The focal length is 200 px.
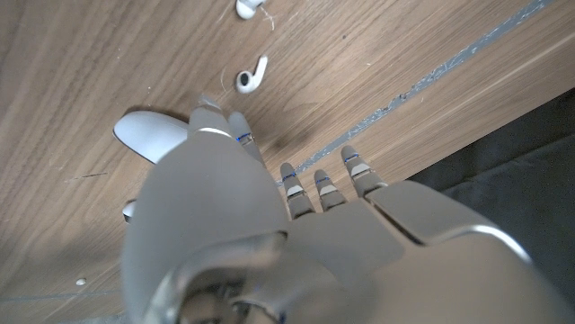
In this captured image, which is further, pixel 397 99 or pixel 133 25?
pixel 397 99

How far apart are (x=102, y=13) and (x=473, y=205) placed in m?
0.57

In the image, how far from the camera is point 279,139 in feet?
0.78

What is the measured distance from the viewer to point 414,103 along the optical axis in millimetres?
259

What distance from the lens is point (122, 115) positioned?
6.42 inches

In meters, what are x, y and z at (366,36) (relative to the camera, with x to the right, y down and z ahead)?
(0.071, -0.103, 0.171)

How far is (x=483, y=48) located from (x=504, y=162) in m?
0.29

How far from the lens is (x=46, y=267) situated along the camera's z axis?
0.30 metres

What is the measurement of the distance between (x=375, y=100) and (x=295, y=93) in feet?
0.34

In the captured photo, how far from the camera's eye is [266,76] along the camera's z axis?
173 mm

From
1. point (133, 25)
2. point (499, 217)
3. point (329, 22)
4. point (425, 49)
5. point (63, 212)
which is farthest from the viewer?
point (499, 217)

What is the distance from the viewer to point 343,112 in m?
0.23

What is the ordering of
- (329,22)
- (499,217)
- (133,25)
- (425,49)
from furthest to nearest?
1. (499,217)
2. (425,49)
3. (329,22)
4. (133,25)

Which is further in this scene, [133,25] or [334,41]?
[334,41]

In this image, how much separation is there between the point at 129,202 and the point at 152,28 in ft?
0.65

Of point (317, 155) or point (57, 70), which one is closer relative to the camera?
point (57, 70)

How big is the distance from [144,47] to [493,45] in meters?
0.34

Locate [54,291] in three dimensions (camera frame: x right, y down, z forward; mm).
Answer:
(-418, 207, 366)

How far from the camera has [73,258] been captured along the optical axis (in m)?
0.30

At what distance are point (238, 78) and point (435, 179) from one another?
0.47 metres

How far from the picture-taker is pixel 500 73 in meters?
0.26

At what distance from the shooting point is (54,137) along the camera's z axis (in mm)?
161

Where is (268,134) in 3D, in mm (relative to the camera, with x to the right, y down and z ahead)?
(-17, -34, 225)
